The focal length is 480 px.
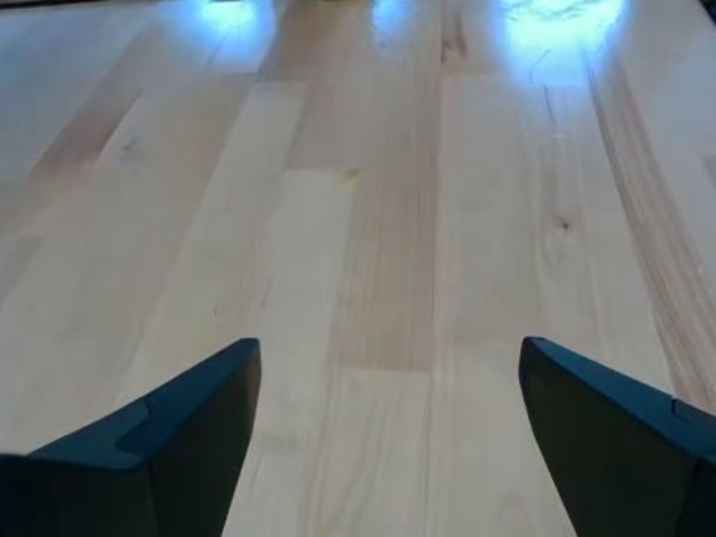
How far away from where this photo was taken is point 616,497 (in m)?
0.074

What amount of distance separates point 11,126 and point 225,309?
284 mm

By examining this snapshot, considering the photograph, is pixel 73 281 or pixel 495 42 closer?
pixel 73 281

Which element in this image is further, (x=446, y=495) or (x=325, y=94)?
(x=325, y=94)

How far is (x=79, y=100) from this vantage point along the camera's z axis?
0.384 metres

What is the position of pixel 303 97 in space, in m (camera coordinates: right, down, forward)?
(-0.040, -0.123, 0.349)

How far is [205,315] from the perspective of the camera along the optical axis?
24.0 centimetres

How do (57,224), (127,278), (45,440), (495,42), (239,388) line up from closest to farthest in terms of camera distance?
(239,388) < (45,440) < (127,278) < (57,224) < (495,42)

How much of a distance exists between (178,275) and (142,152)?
12.3 cm

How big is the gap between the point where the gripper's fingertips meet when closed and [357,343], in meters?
0.113

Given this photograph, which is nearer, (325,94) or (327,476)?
(327,476)

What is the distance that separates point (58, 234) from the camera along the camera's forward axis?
28.8 centimetres

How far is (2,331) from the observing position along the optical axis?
0.811 ft

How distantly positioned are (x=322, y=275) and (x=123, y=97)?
0.257 m

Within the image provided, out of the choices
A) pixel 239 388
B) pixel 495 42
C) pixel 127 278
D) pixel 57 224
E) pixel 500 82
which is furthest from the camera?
pixel 495 42

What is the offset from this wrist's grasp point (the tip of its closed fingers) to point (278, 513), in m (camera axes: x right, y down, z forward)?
(-0.036, 0.073, 0.070)

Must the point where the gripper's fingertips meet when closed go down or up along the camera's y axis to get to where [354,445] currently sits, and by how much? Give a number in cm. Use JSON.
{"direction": "down", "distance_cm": 5.1}

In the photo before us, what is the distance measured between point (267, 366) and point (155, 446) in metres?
0.160

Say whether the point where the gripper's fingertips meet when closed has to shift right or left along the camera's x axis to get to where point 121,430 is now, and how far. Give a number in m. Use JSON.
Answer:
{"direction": "left", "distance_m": 0.038}

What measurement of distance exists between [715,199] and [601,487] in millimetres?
237

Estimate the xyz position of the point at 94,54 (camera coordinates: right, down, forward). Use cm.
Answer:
(-24.1, -19.6, 43.2)

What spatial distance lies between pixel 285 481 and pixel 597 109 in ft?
0.921

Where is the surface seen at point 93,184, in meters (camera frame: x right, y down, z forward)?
(-0.177, -0.056, 0.316)

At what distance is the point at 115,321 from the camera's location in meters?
0.243

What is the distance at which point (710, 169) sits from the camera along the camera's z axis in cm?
26.6

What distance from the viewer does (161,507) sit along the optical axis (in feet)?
0.204

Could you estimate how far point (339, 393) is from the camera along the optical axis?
20.8 cm
